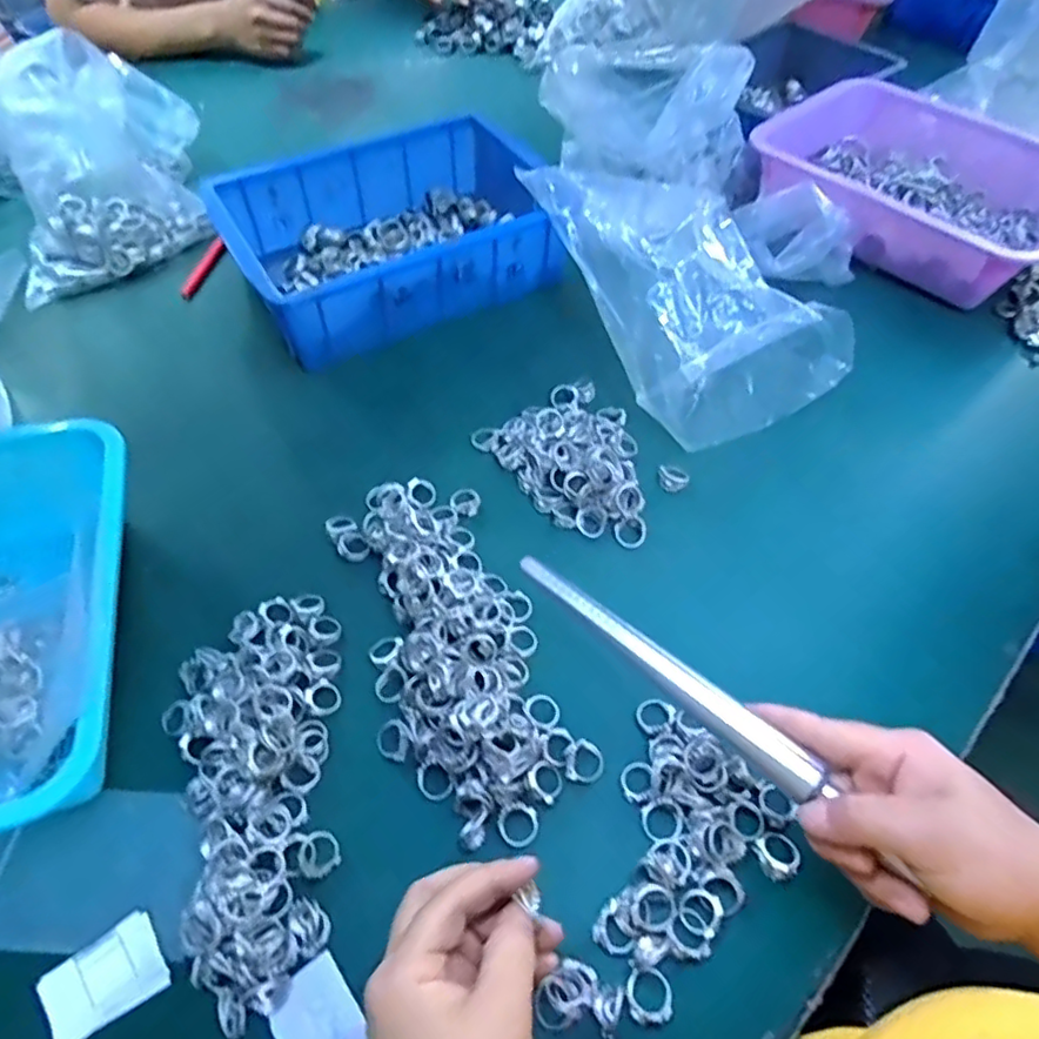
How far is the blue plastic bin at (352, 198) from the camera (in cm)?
65.4
